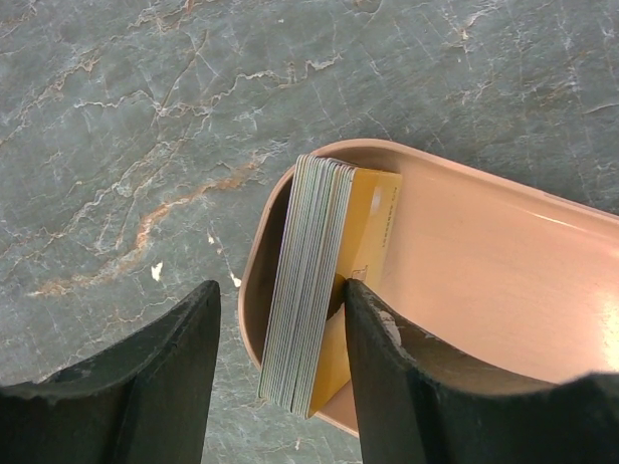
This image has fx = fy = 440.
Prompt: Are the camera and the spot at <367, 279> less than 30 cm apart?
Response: yes

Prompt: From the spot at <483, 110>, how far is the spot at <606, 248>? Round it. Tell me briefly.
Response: Around 7 cm, point to point.

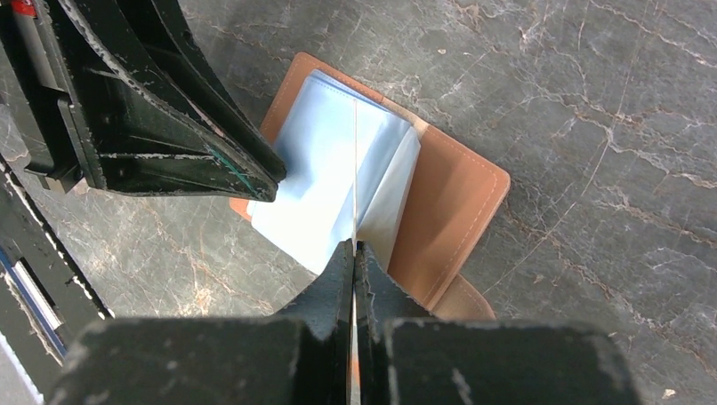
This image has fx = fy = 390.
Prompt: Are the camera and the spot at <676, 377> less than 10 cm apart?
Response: no

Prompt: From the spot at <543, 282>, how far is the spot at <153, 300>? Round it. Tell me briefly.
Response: Around 26 cm, point to point.

